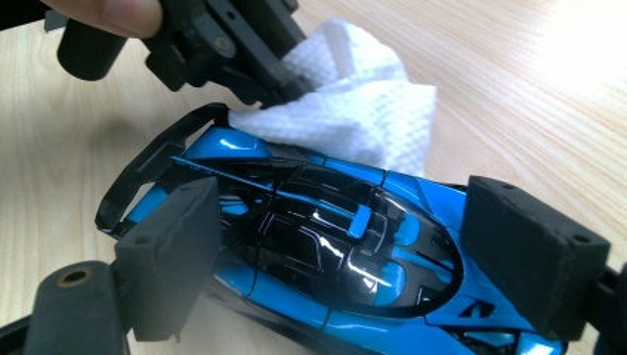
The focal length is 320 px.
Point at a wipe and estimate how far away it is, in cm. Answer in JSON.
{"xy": [363, 119], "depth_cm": 11.8}
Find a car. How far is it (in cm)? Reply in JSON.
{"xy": [345, 268], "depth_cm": 9.1}
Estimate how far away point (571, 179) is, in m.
0.137
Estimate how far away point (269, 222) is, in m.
0.091
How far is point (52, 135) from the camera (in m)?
0.194
